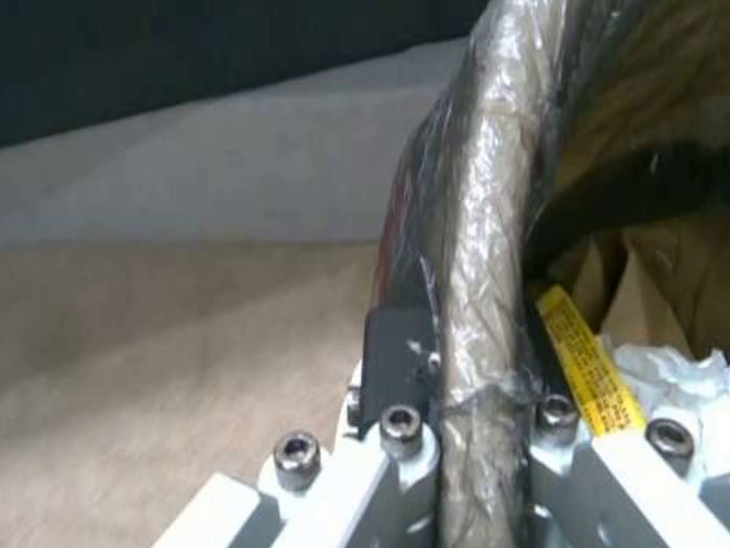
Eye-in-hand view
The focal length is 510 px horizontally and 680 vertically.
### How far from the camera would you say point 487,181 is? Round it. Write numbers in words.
four inches

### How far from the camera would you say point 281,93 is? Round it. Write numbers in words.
eighteen inches

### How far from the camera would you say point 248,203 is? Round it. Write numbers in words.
twenty-one inches

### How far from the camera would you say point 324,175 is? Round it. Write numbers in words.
twenty inches

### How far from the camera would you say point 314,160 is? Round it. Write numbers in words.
twenty inches

